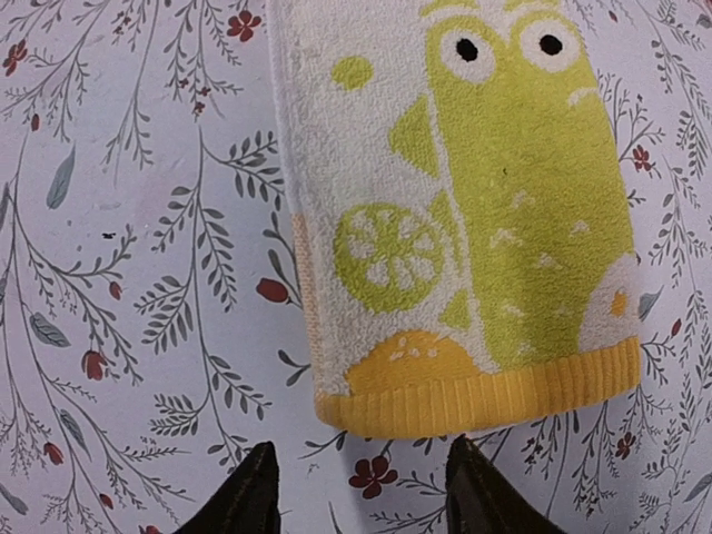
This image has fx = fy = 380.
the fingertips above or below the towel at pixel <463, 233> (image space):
Below.
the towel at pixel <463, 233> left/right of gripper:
Right.
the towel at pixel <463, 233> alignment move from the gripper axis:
Right by 3.4 centimeters, then up by 4.5 centimeters.
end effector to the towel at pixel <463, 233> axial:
5.2 centimeters.
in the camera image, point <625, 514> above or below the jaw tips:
Below.
